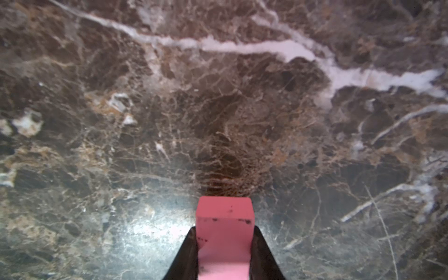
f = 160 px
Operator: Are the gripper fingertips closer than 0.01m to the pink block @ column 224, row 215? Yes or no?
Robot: No.
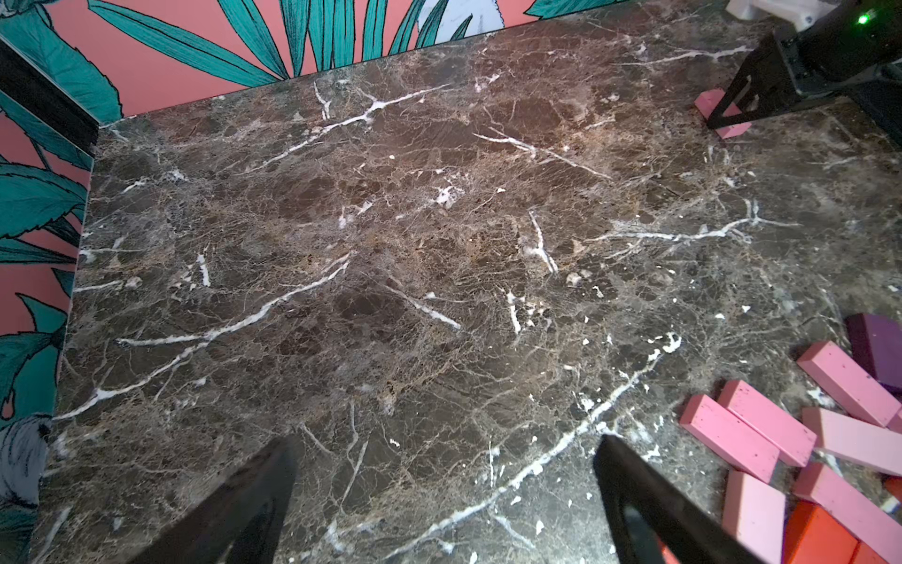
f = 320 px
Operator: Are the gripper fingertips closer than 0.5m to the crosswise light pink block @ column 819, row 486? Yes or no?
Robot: Yes.
